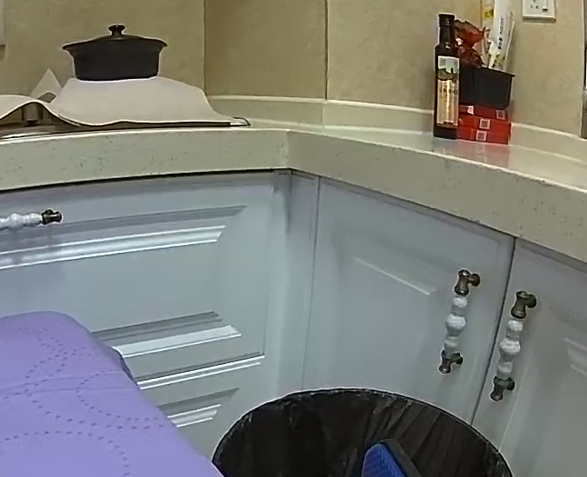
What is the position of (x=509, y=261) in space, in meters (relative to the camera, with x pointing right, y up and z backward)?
(0.227, -0.017, -0.526)

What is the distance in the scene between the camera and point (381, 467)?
4.18 inches

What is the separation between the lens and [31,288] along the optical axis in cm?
64.3

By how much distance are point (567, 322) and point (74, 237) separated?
23.46 inches

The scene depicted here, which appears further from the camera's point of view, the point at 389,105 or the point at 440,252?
the point at 389,105

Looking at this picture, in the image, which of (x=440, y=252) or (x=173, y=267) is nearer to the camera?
(x=440, y=252)

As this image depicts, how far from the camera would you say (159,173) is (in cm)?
69.3

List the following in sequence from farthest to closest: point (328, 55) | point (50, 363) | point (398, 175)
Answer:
point (328, 55)
point (398, 175)
point (50, 363)

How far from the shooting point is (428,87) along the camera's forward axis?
1.051 metres

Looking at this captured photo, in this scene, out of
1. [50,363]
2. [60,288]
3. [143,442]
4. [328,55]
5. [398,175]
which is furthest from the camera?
[328,55]

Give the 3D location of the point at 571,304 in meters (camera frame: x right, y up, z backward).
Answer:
(0.273, -0.053, -0.465)

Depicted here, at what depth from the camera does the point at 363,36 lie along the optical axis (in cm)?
93.5

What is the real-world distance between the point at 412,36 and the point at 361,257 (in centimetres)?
53.5

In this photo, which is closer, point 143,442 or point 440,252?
point 143,442

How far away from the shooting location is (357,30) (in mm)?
924

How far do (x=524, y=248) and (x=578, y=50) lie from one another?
0.671 m

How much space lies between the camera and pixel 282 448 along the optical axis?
52.3cm

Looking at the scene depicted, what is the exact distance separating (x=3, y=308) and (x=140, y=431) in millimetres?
404

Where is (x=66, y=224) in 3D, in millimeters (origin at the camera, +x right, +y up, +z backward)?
(-293, 23, -652)

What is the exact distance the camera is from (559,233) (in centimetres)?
44.3

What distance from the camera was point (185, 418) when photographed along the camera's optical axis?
0.840 meters

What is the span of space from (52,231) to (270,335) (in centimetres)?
40.9

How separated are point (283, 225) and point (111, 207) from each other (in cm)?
28.1
